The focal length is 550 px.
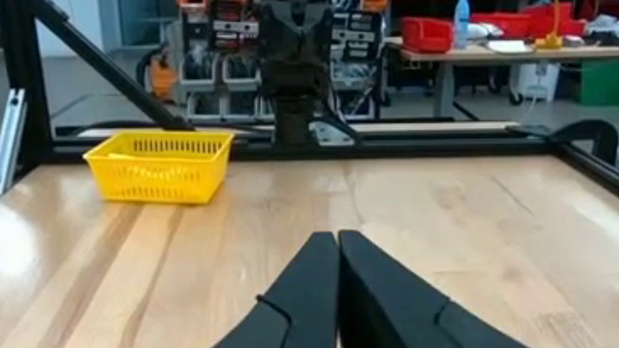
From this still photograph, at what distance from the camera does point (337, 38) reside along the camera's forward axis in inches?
23.47

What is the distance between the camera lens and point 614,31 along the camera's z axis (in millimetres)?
2646

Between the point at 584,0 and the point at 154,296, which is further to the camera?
the point at 584,0

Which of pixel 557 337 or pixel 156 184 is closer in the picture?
pixel 557 337

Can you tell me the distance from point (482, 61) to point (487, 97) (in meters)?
2.782

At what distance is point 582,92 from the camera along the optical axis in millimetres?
4500

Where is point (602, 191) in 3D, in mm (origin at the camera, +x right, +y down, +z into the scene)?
(341, 20, 650)

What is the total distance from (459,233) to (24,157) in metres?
0.574

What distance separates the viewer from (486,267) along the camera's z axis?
48.5 cm

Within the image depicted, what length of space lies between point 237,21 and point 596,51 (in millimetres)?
2319

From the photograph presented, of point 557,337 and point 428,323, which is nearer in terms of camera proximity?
point 428,323

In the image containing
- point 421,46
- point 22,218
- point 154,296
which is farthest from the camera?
point 421,46

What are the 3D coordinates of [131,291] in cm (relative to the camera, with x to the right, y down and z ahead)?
(-14.6, 9.6, 44.0)

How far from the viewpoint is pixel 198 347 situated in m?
0.377

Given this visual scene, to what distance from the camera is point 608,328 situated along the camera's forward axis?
15.89 inches

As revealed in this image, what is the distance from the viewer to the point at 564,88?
4956mm

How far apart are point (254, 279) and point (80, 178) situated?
0.351 meters

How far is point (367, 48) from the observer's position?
2.007 ft

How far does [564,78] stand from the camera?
4.943 metres

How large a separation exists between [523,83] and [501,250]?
16.026 ft

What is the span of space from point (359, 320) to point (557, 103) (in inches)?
202.40

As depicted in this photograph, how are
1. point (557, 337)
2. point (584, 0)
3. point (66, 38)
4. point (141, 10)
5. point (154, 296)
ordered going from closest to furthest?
point (557, 337), point (154, 296), point (66, 38), point (584, 0), point (141, 10)

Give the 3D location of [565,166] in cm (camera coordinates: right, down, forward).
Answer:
(33.7, -1.1, 73.3)
